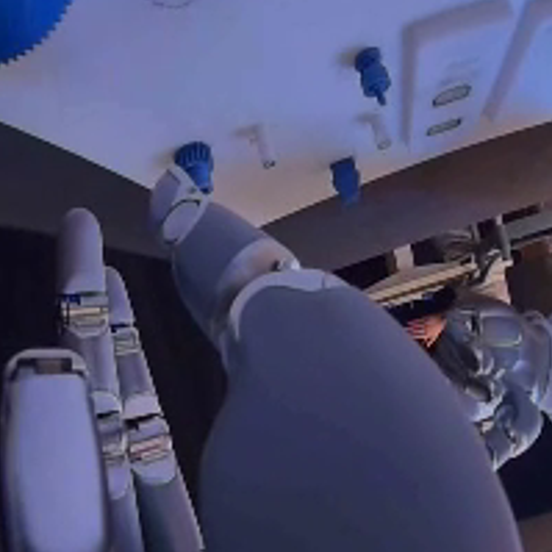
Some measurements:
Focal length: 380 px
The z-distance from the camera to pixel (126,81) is 140 millimetres.
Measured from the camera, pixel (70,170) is 193 millimetres away.
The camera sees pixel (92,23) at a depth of 108 millimetres.
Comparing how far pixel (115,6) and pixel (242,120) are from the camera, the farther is pixel (242,120).
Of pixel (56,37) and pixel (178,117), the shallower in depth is pixel (56,37).
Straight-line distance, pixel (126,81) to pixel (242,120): 70 millimetres.
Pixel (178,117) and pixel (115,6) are 70 millimetres apart.
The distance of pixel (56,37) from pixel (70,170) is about 99 millimetres.
